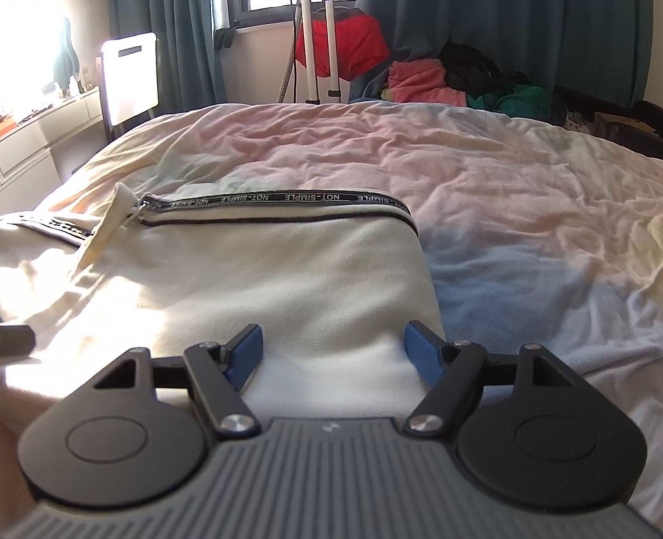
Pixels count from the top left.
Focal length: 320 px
* **excess range of the surface at (422,80) relative to the bed at (522,202) (cm):** 73.5
* **nearer the camera, the surface at (199,358) or the surface at (316,196):** surface at (199,358)
* **red cloth position in the image:** (340,42)
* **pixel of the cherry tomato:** No cherry tomato in this image
* **estimated 3D distance, the surface at (457,85) to the surface at (298,394) (cm):** 125.3
